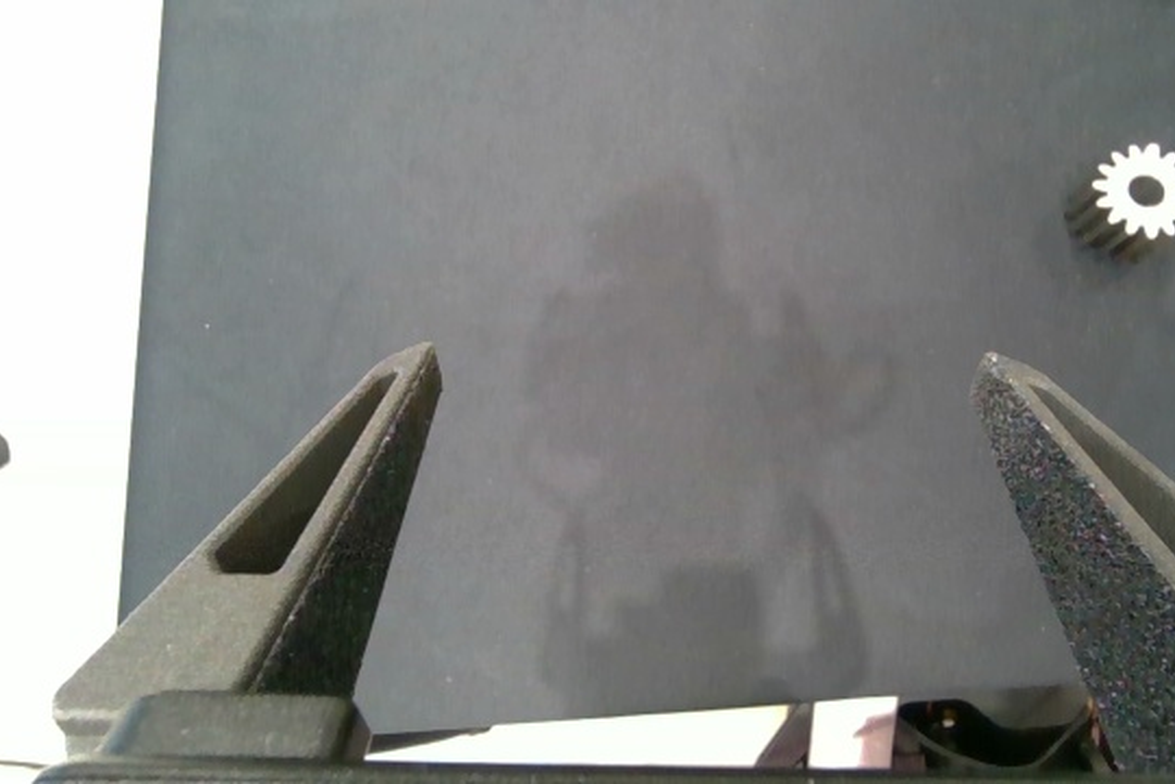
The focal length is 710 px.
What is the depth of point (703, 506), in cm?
30.4
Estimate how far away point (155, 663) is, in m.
0.066
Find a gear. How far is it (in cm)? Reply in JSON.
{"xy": [1134, 203], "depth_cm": 29.0}
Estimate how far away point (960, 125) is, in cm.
32.8
